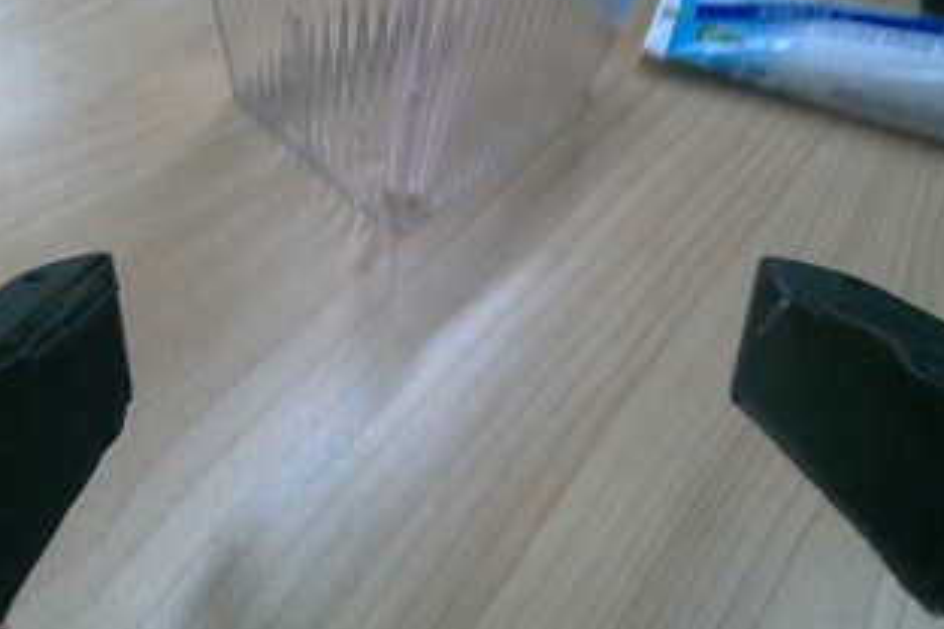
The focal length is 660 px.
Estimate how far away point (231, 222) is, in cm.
18.8
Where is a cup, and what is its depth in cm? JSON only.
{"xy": [416, 49], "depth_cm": 13.3}
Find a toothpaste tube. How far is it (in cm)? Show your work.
Position in the image: (839, 55)
Edges: (835, 109), (864, 7)
Apparent size = sqrt((864 - 835)^2 + (109 - 7)^2) = 106 px
Physical size: about 3.6 cm
Depth = focal length * physical size / apparent size = 660 * 3.6 / 106 = 22.4 cm
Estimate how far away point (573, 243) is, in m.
0.194
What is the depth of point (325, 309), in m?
0.175
